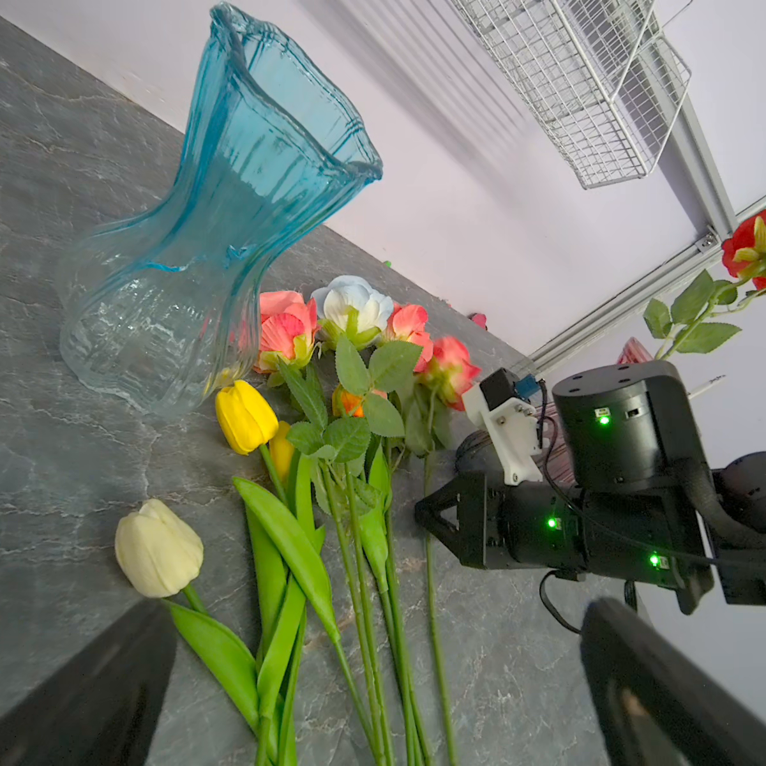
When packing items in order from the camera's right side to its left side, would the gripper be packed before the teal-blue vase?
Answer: yes
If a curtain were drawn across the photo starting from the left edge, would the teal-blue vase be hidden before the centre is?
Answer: yes
